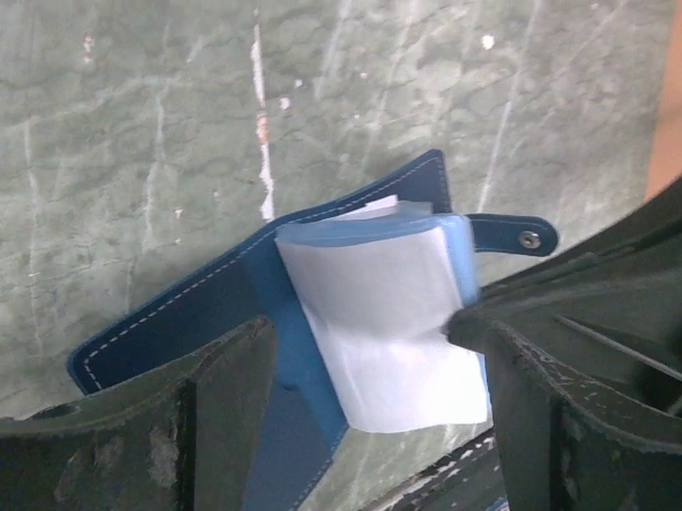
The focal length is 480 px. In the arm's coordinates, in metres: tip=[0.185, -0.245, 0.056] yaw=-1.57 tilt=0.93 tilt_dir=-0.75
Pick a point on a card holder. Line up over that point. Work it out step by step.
Card holder: at (237, 288)
Where the gripper would land: (326, 302)
Offset right in the image ≈ -0.023 m
Offset up in the image ≈ 0.005 m
Image right, in the arm's axes = (cos(yaw), sin(yaw)) = (cos(-1.57), sin(-1.57)) = (0.001, -1.000)
Image up, in the arm's axes = (-sin(yaw), cos(yaw)) = (1.000, 0.001)
Move = offset right × image right + offset up × image up = -0.023 × (0.001, -1.000) + 0.005 × (1.000, 0.001) = (0.005, 0.023) m
New position = tip + move = (0.185, -0.245) + (0.005, 0.023) = (0.190, -0.222) m
Length of the move = √(0.005² + 0.023²) = 0.024 m
Lined up before the move (within 0.02 m)? 0.024 ≥ 0.02, so no
